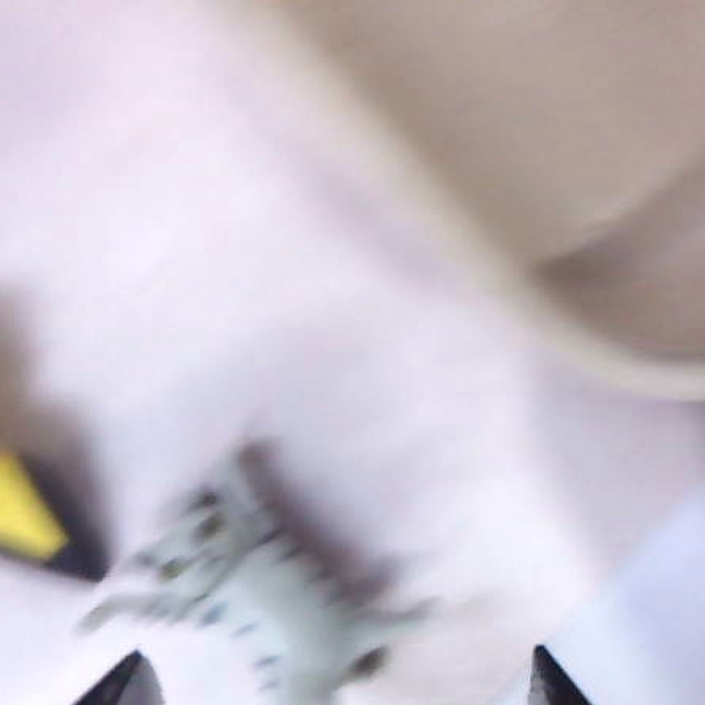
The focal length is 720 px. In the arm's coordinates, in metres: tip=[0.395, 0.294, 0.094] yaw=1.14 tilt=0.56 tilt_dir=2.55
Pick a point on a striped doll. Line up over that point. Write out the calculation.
Striped doll: pixel (272, 606)
Going straight down, the gripper lands at: (349, 549)
Offset right in the image ≈ -0.016 m
Offset up in the image ≈ -0.013 m
Image right, in the arm's axes = (cos(yaw), sin(yaw)) = (cos(1.14), sin(1.14)) = (0.418, 0.909)
Image up, in the arm's axes = (-sin(yaw), cos(yaw)) = (-0.909, 0.418)
Move = offset right × image right + offset up × image up = -0.016 × (0.418, 0.909) + (-0.013) × (-0.909, 0.418) = (0.005, -0.020) m
New position = tip + move = (0.395, 0.294) + (0.005, -0.020) = (0.400, 0.274) m
Distance to move = √(0.005² + (-0.020)²) = 0.021 m
Lined up to begin with (within 0.02 m)? 0.021 ≥ 0.02, so no
